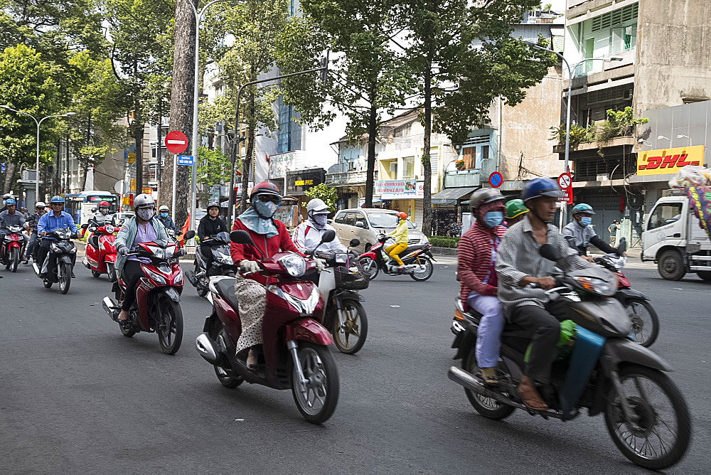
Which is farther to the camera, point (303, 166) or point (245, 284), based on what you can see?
point (303, 166)

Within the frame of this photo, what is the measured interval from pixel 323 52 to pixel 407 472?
31.0 m

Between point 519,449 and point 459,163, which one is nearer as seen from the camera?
point 519,449

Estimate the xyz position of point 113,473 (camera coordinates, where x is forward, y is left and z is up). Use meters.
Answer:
(4.15, 1.32, -1.28)

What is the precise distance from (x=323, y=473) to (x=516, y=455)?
1.20 m

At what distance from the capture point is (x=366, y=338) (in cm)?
909

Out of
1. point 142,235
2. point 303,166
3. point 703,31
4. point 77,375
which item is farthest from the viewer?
point 303,166

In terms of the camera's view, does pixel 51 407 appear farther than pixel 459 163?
No

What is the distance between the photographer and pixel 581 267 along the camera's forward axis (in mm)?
4734

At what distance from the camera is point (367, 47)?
3041cm

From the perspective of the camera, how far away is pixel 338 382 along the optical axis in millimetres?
5012

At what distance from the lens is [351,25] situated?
104 feet

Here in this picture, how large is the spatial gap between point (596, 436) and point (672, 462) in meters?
0.88

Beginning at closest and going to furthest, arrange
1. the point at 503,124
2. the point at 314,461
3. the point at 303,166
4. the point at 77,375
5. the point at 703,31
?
the point at 314,461, the point at 77,375, the point at 703,31, the point at 503,124, the point at 303,166

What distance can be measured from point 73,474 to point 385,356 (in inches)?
170

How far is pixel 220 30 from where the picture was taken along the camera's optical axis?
43.8 meters

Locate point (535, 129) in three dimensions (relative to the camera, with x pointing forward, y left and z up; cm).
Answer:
(4591, -1079, 647)

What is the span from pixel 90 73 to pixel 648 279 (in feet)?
119

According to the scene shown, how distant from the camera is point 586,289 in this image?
14.4ft

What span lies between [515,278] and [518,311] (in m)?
0.21

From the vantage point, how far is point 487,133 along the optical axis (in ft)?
148

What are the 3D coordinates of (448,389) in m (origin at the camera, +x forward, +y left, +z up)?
(6.46, -0.79, -1.28)

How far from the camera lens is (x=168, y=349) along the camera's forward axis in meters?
7.94
